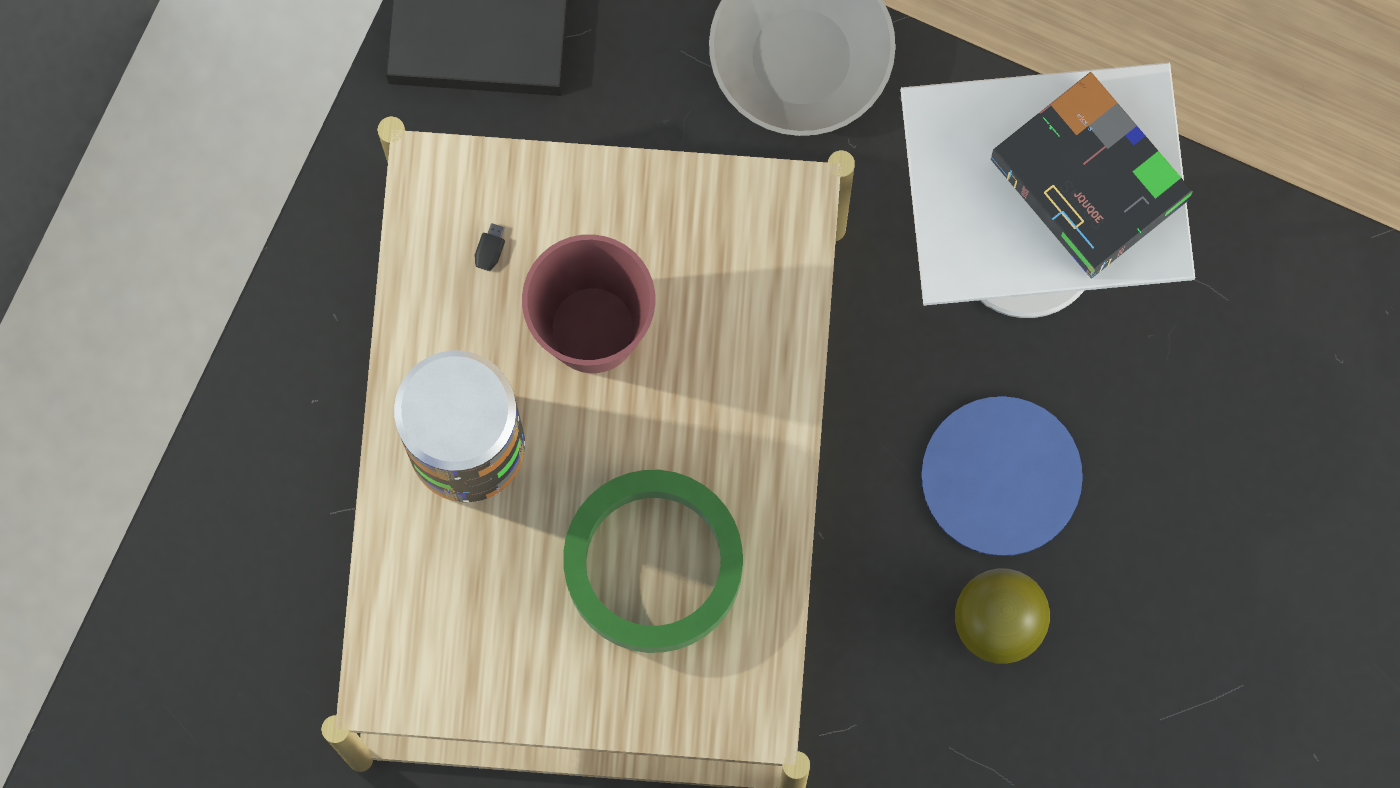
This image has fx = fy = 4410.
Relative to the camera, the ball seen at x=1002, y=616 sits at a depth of 2.60 m.
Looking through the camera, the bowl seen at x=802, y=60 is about 2.72 m away.
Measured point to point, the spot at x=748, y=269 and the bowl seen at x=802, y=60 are 0.24 m apart.
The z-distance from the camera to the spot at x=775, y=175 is 2.53 m.
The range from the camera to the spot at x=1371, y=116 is 3.20 m.
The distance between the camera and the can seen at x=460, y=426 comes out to 2.38 m.
